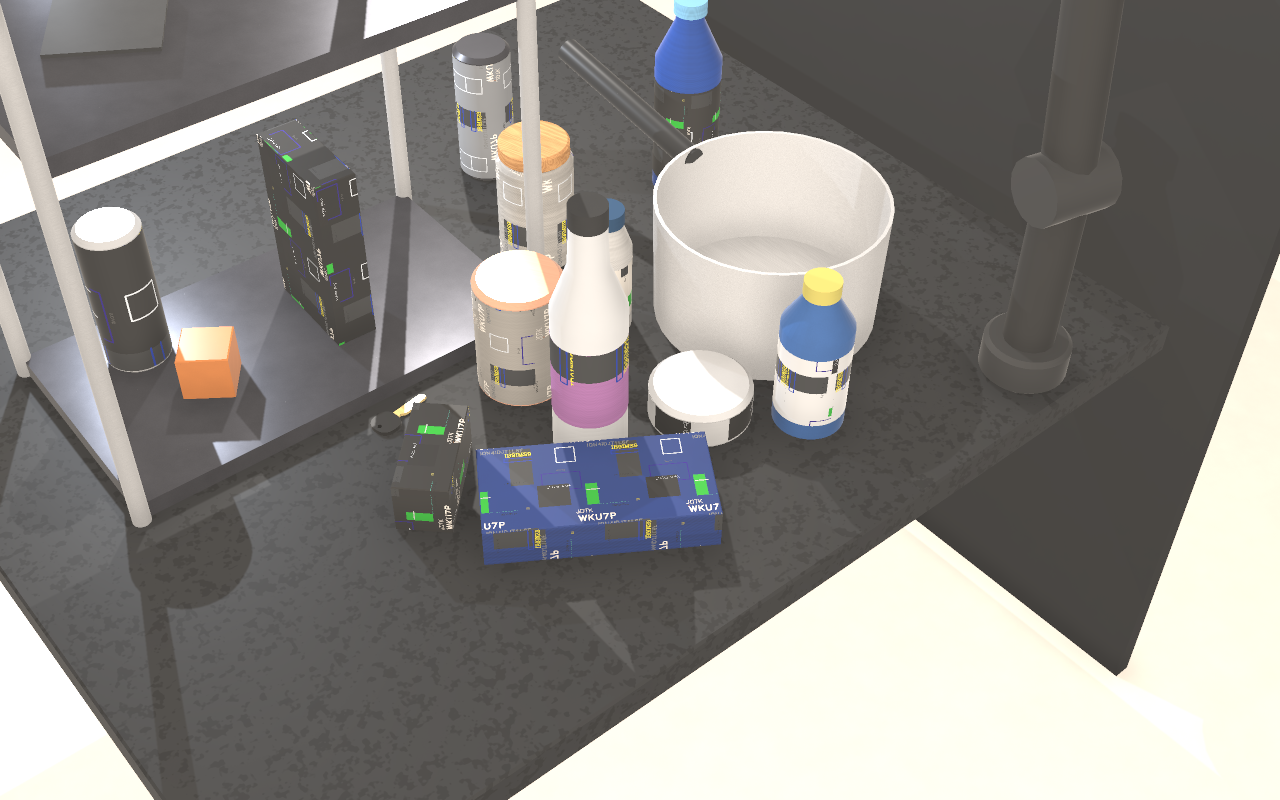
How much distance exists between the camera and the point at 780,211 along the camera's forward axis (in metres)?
1.438

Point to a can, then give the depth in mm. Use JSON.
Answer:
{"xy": [122, 288], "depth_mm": 1234}

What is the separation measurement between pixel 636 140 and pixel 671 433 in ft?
1.396

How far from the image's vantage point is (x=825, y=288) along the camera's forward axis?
1.191m

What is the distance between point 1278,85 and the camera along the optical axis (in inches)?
52.63

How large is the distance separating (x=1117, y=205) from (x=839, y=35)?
1.243ft

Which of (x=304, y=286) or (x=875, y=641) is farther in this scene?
(x=875, y=641)

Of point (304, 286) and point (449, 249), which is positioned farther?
point (449, 249)

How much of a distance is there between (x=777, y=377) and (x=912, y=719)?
2.278 ft

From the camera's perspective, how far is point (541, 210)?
1286 mm

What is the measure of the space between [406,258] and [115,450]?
35.8 centimetres

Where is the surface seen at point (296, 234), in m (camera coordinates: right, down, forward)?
(-0.279, -0.135, 1.291)

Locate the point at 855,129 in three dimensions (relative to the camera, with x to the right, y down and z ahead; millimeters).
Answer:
(242, -304, 1781)

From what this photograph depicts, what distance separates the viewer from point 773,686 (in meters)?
1.832

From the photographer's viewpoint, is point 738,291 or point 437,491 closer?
point 437,491

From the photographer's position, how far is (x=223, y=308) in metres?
1.357

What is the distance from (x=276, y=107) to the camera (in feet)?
8.810

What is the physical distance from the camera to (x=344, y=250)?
1267 mm
